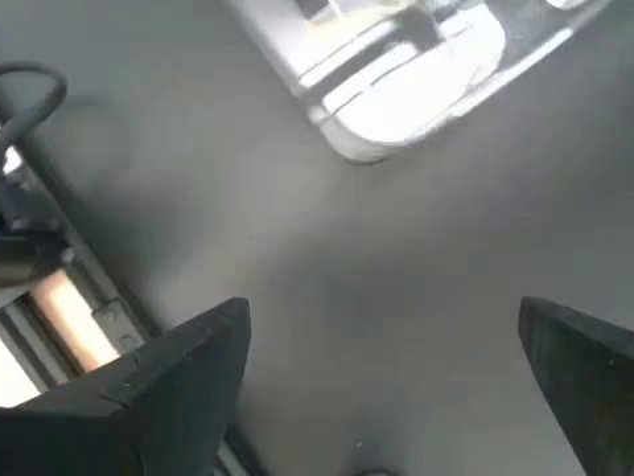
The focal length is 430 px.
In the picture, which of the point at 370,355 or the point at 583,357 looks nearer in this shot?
the point at 583,357

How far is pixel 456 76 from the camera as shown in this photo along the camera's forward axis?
29.9cm

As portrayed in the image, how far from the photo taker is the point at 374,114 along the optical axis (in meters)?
0.300

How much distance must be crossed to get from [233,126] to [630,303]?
32.0 centimetres

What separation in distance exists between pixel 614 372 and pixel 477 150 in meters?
0.253

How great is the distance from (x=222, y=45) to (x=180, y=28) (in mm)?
30

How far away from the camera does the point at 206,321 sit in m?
0.093

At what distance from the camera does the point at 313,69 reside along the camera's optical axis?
29.9cm

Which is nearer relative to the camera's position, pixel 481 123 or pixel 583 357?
pixel 583 357

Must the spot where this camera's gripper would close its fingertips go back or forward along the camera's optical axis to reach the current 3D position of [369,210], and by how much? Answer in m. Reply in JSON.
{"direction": "forward", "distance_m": 0.195}

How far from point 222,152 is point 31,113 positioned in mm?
118

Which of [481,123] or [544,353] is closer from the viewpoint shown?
[544,353]

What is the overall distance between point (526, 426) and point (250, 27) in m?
0.350

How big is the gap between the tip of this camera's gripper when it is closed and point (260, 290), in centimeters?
20.5

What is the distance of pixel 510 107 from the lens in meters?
0.301

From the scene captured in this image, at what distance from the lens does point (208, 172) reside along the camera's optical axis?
0.988 feet

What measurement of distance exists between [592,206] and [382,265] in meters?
0.163

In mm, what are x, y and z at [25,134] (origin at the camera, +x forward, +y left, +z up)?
(298, 195, 69)

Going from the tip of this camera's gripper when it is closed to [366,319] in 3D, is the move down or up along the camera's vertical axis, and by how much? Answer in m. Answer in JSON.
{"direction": "down", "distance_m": 0.038}

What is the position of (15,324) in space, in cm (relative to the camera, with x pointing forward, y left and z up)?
(30.0, 20.3, -5.9)

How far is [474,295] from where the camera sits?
0.305 metres

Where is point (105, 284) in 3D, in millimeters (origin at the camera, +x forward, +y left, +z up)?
(292, 140, -31)

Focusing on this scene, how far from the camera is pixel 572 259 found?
0.304 m

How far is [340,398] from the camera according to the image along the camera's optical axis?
308mm

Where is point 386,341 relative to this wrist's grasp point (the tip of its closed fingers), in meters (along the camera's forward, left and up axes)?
(0.198, -0.033, -0.055)
